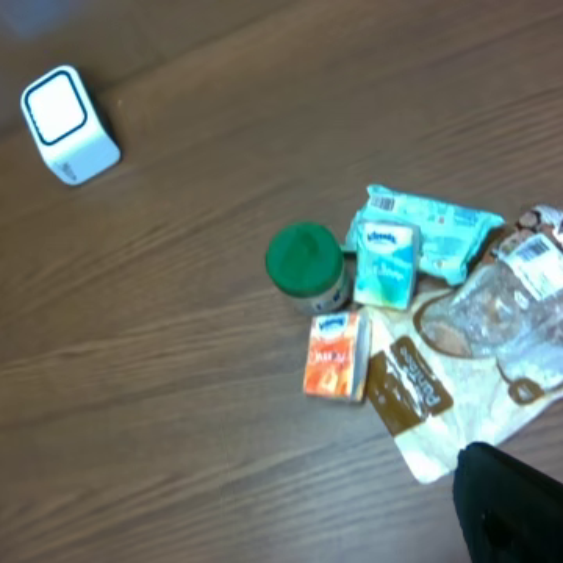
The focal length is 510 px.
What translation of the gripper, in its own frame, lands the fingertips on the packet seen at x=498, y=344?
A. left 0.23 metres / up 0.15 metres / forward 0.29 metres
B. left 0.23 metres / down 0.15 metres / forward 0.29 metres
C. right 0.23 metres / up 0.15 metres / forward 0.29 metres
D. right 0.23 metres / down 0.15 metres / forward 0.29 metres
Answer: D
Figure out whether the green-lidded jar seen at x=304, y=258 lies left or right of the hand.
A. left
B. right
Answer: B
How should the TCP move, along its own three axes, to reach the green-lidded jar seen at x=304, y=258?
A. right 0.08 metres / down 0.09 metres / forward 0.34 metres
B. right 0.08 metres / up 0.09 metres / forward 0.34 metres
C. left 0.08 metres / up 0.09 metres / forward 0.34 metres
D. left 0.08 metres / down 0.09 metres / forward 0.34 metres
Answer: A
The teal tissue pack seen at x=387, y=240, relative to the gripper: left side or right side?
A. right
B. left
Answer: A
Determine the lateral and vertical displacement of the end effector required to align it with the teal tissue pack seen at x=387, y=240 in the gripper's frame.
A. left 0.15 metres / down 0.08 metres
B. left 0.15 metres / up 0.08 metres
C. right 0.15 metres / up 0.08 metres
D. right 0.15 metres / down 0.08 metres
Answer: D
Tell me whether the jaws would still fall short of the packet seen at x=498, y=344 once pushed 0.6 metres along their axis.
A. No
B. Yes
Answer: A
